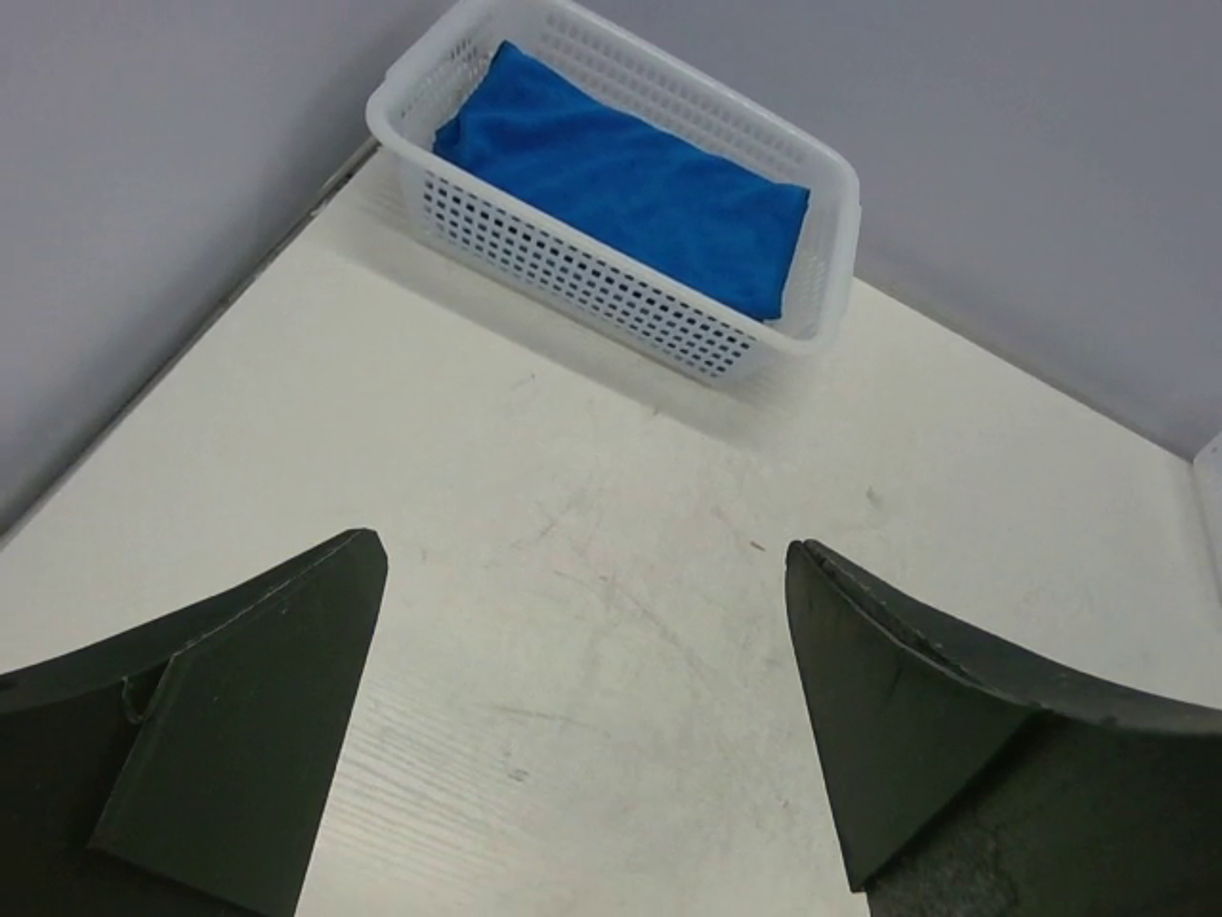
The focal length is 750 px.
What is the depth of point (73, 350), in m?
0.407
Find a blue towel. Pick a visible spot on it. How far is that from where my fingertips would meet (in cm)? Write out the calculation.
Where the fingertips would meet: at (581, 553), depth ≈ 14.9 cm
Blue towel: at (697, 218), depth ≈ 60.4 cm
Forward = object depth − fingertip depth = 60.4 − 14.9 = 45.5 cm
Right of the fingertips ≈ 7.8 cm
Down from the fingertips ≈ -21.7 cm
Straight-line distance = √(forward² + right² + down²) = √(45.5² + 7.8² + (-21.7)²) = 51.0 cm
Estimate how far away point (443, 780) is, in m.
0.387
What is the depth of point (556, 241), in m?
0.497
